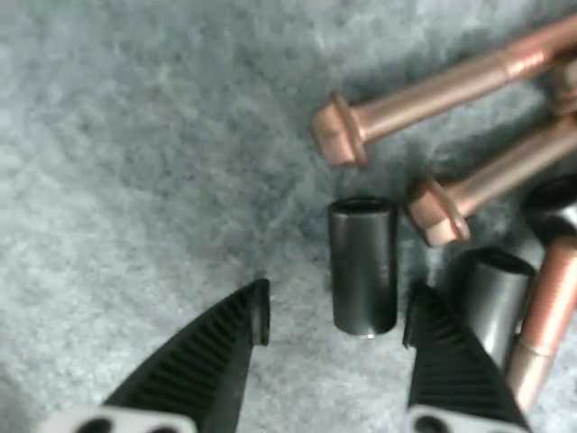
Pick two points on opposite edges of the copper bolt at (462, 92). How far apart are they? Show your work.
Actual size ≈ 5.5 cm
Endpoints: (316, 140), (551, 63)
Size in the image = √((551 - 316)² + (140 - 63)²) = 247 px
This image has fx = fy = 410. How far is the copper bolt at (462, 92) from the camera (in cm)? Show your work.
Distance = focal length · actual size / size in the image = 410 · 5.5 / 247 = 9.1 cm
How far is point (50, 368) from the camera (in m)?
0.134
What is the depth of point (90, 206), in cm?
11.6
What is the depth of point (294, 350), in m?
0.126
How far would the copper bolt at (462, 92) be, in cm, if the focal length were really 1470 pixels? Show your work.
Distance = focal length · actual size / size in the image = 1470 · 5.5 / 247 = 32.7 cm
